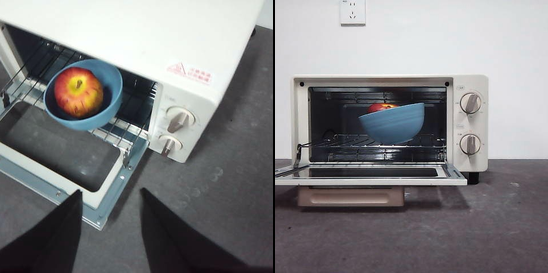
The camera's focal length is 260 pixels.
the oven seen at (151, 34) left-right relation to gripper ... right
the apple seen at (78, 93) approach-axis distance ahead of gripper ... 9.9 inches
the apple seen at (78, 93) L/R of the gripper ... left
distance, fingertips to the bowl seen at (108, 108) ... 9.1 inches
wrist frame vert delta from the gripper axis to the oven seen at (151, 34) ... up: 2.9 inches
